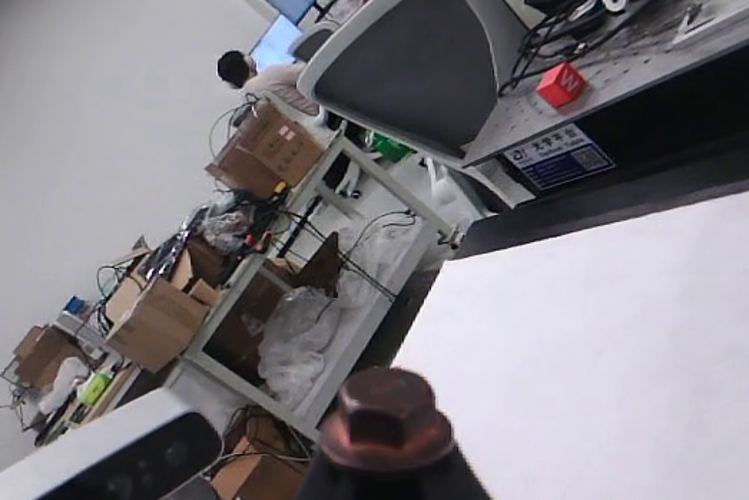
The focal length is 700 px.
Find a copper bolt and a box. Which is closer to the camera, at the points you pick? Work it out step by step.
Copper bolt: pixel (388, 427), depth ≈ 10.2 cm
Box: pixel (269, 151), depth ≈ 213.0 cm
Comparison: 10.2 < 213.0
Answer: copper bolt
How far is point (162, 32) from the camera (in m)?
3.627
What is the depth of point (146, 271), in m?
2.266
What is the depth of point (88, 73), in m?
3.497
